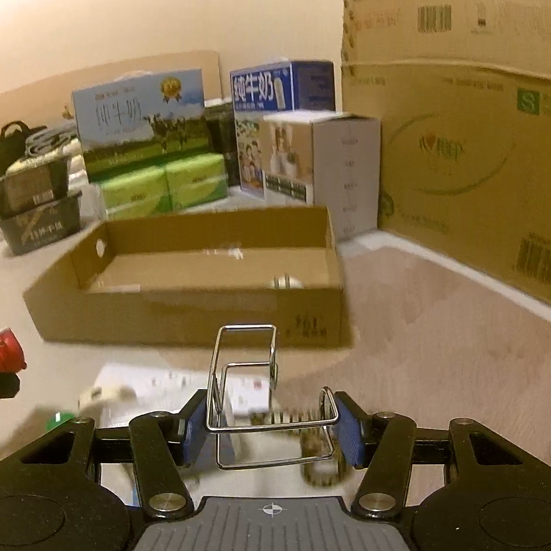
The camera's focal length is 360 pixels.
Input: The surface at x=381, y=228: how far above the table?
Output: approx. 0.0 in
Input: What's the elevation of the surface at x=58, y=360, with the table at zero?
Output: approx. 0.0 in
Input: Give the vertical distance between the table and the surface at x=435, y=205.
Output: approx. 2.7 in
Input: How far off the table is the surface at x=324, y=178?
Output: approx. 3.8 in
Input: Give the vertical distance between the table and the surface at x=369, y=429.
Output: approx. 5.2 in
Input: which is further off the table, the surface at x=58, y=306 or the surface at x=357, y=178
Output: the surface at x=357, y=178
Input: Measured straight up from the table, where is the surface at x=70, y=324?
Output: approx. 1.0 in
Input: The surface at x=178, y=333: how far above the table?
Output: approx. 0.7 in
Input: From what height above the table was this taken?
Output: approx. 8.4 in
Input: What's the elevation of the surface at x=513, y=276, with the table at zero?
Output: approx. 0.6 in
